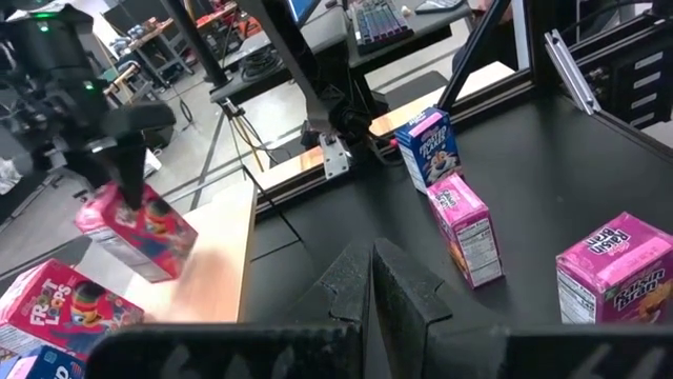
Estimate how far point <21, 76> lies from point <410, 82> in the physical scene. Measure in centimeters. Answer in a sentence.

The real-world distance between point <410, 82> and point <21, 76> is approximately 251.7 cm.

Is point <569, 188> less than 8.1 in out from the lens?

no

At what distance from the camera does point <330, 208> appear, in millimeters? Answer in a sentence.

The range from the camera to point <330, 208> is 636 mm.

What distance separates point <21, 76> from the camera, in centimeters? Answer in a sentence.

Point <21, 76> is at a depth of 30.9 cm.

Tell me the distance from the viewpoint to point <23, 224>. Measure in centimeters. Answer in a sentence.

Point <23, 224> appears at a camera distance of 389.3 cm.

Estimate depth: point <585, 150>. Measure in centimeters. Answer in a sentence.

From the lens, point <585, 150> is about 48.8 cm away.

